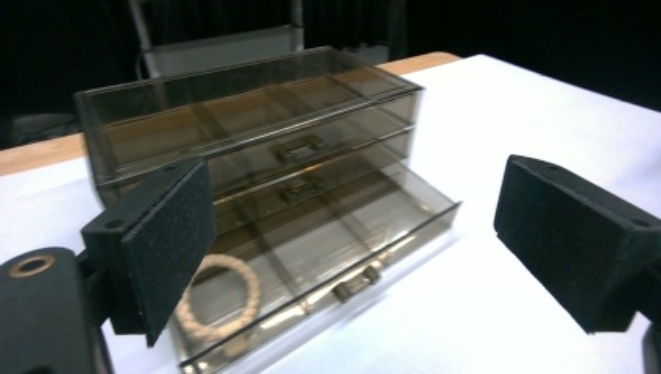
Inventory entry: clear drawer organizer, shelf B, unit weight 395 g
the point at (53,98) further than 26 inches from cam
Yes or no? yes
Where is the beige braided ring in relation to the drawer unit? The beige ring is in the open bottom drawer.
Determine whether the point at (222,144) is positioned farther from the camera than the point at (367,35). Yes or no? no
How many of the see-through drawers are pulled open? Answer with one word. One
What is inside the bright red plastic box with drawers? The box is see-through grey-brown, not red.
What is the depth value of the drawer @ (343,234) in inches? 11.3
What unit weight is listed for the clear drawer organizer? The listed unit weight is 395 g.
